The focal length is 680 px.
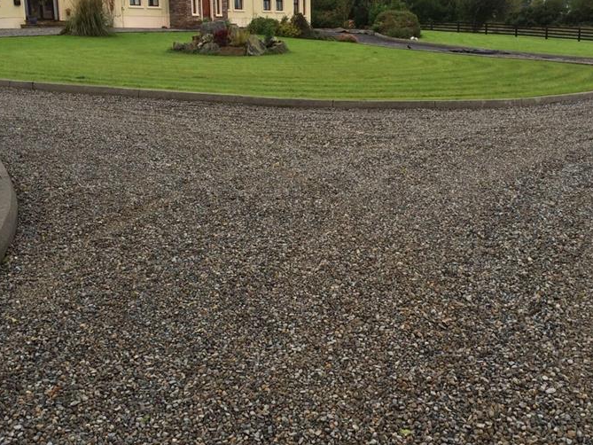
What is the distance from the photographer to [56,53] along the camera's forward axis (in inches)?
877

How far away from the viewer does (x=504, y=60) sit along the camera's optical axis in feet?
76.5

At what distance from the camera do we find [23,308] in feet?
15.1

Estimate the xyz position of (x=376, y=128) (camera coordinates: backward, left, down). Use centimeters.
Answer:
(-1081, -128, -151)

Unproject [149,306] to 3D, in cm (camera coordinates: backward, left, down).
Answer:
(-461, 99, 57)

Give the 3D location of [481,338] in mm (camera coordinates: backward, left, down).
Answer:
(-4158, -1140, 711)

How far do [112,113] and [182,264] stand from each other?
7172mm

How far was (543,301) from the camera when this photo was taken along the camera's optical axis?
4629mm

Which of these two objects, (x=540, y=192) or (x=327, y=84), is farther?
(x=327, y=84)

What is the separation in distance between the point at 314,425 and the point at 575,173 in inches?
232

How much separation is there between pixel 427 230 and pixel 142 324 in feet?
9.18

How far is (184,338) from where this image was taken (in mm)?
4186

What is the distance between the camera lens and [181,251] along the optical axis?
5555 millimetres

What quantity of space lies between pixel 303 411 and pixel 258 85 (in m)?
12.6

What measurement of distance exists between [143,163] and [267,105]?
504 cm

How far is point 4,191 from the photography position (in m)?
6.52

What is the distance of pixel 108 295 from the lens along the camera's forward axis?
4.77 m

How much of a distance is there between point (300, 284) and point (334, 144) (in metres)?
4.90

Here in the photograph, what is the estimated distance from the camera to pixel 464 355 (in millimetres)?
3952

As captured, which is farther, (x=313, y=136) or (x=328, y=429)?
(x=313, y=136)

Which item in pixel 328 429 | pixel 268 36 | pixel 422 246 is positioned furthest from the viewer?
pixel 268 36

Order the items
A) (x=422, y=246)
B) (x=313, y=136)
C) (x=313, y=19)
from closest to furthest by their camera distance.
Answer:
(x=422, y=246)
(x=313, y=136)
(x=313, y=19)

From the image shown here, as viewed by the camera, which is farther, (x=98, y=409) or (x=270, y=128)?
(x=270, y=128)
